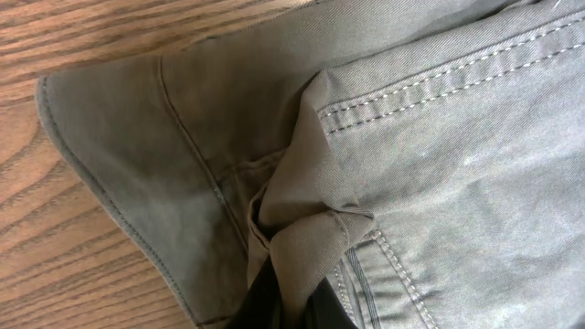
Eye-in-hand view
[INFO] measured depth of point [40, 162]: 11.4 centimeters
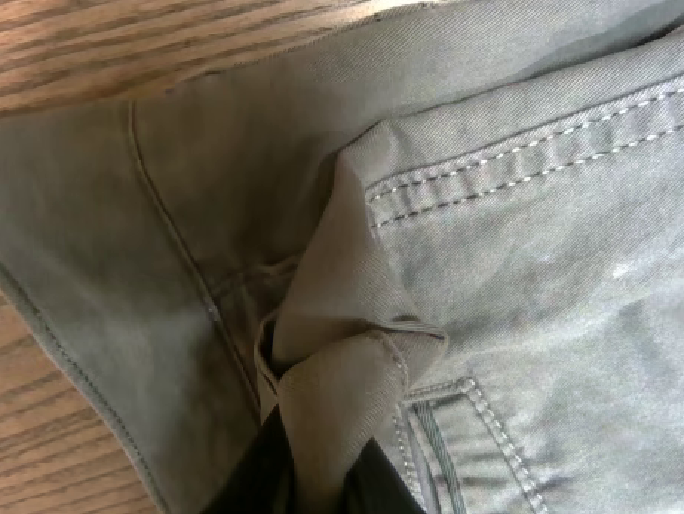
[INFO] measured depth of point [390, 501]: 5.9 centimeters
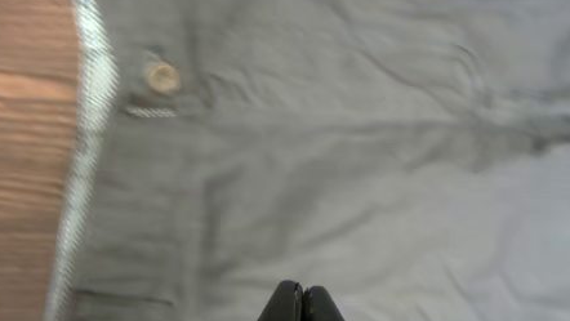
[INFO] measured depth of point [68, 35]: 20.7 centimeters
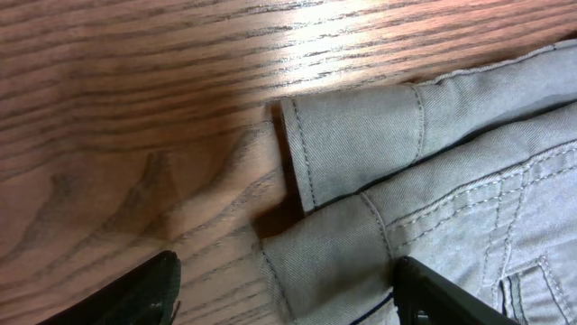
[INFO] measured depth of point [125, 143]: 9.4 centimeters
